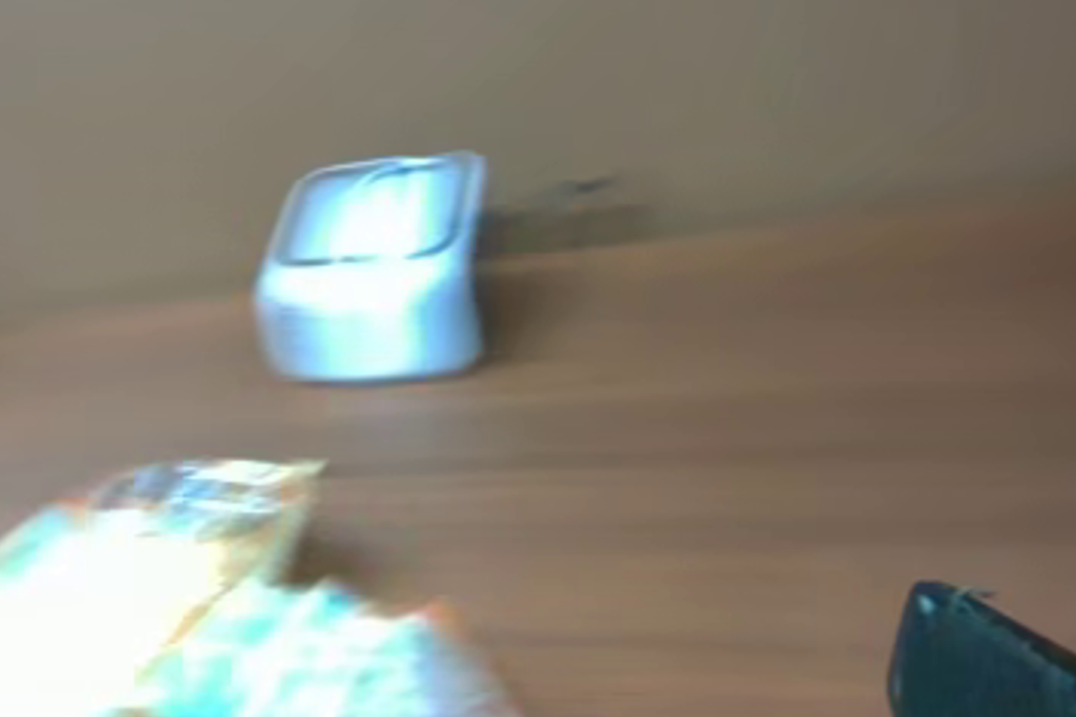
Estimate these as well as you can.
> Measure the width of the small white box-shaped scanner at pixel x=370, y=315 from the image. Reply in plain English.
In reality, the small white box-shaped scanner at pixel x=370, y=315 is 0.121 meters wide.
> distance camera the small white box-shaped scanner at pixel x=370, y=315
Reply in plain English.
The camera's distance to the small white box-shaped scanner at pixel x=370, y=315 comes out to 0.539 meters.
